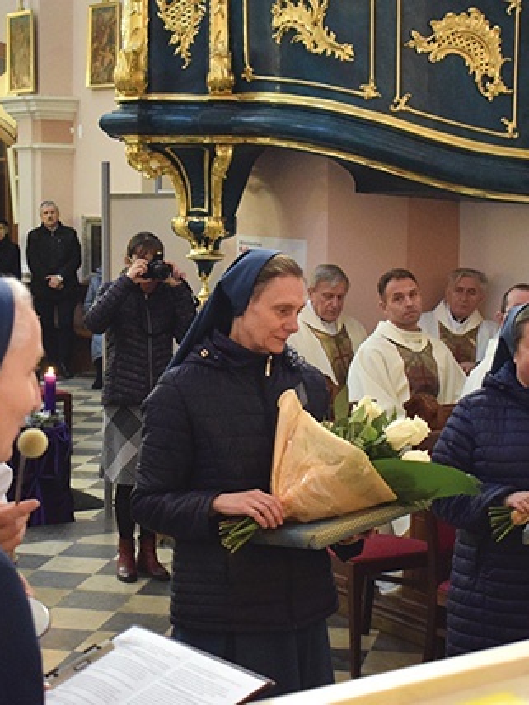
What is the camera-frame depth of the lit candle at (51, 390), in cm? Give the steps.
Opposite edges: (51, 366), (49, 413)
True size across the line of sight ≈ 24.9 cm
Size in pixels = √((51 − 49)² + (413 − 366)²) = 47 px
Focal length ≈ 1290 px
Distance = focal length × true size ÷ size in pixels = 1290 × 24.9 ÷ 47 = 683.4 cm
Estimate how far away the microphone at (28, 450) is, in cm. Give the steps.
Opposite edges: (46, 434), (13, 500)
True size across the line of sight ≈ 11.9 cm
Size in pixels = √((46 − 13)² + (500 − 434)²) = 74 px
Distance = focal length × true size ÷ size in pixels = 1290 × 11.9 ÷ 74 = 207.4 cm
